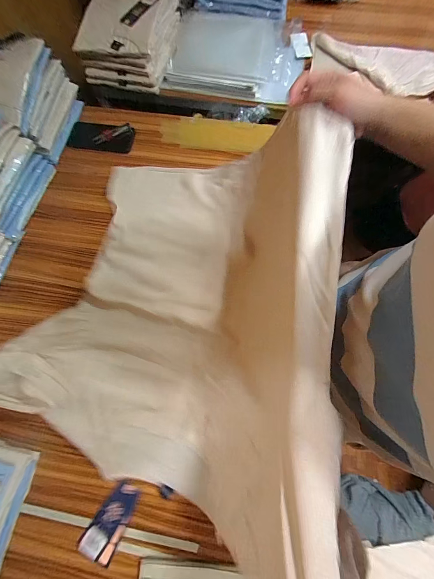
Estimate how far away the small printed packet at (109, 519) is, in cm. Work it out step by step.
Edge pixels: (127, 481), (90, 560)
Actual span ≈ 14.7 cm
Span in the image = √((127 − 90)² + (560 − 481)²) = 87 px
Focal length ≈ 260 px
Depth = focal length × actual span ÷ span in the image = 260 × 14.7 ÷ 87 = 43.9 cm
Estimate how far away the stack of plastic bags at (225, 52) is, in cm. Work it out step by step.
Edge pixels: (174, 49), (303, 68)
Actual span ≈ 36.6 cm
Span in the image = √((303 − 174)² + (68 − 49)²) = 130 px
Depth = focal length × actual span ÷ span in the image = 260 × 36.6 ÷ 130 = 73.2 cm
